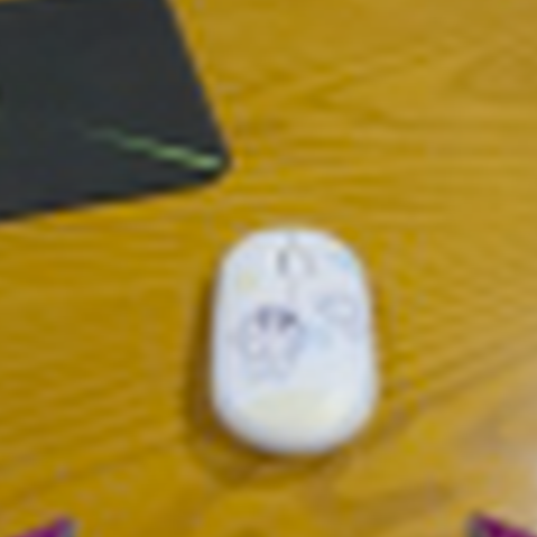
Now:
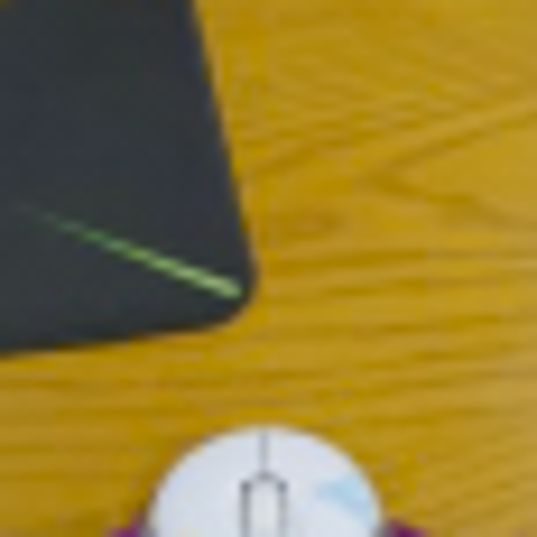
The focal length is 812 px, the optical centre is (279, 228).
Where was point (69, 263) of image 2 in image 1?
[99, 154]
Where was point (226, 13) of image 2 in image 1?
[190, 1]
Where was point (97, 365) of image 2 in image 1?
[125, 212]
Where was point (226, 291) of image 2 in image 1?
[212, 164]
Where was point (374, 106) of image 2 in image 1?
[301, 57]
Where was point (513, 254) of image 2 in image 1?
[402, 142]
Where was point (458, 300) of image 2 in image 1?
[365, 168]
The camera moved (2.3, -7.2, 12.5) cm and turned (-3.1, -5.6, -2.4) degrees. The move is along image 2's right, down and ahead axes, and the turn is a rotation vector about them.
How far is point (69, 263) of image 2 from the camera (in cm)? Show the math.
Same point in image 1: (99, 154)
Lens distortion: small
With the camera's turn undone = (99, 154) rotated by (3.1, 5.6, 2.4) degrees = (184, 105)
Disparity in y = 105 − 263 = -158 px
Pixels from centre = 105 − 228 = -123 px
Depth = (focal length × move down − pixels from centre × move ahead) / disparity = (812 × (-7.2) − (-123) × 12.5) / (-158) = (-5846.4 − (-1537.5)) / (-158) = -4308.9 / (-158) = 27.3 cm
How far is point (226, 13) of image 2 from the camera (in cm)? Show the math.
Same point in image 1: (190, 1)
Lens distortion: too large to triangulate
Estimated depth ≈ 36.5 cm
